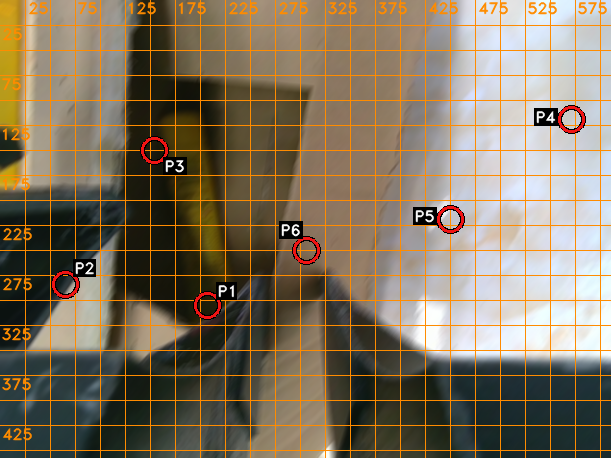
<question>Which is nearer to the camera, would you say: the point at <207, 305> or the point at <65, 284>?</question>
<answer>the point at <65, 284></answer>
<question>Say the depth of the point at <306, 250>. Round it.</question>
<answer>14cm</answer>
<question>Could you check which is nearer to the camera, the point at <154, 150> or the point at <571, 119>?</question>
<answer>the point at <571, 119></answer>
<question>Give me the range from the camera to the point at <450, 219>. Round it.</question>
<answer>20cm</answer>
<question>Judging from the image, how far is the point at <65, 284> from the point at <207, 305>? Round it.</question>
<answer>10cm</answer>
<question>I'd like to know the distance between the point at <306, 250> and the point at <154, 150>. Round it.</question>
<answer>13cm</answer>
